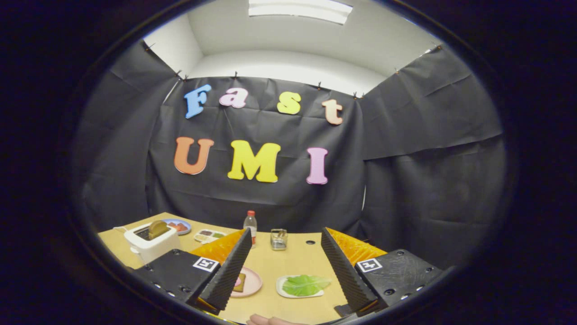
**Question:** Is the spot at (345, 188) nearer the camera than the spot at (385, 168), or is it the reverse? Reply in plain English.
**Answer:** The spot at (385, 168), by the look of it.

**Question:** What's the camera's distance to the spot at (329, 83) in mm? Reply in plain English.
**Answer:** 1250 millimetres from the camera.

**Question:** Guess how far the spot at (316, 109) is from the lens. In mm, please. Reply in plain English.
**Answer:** It's 1144 millimetres away.

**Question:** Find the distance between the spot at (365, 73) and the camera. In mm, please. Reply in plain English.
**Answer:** Its depth is about 1452 millimetres.

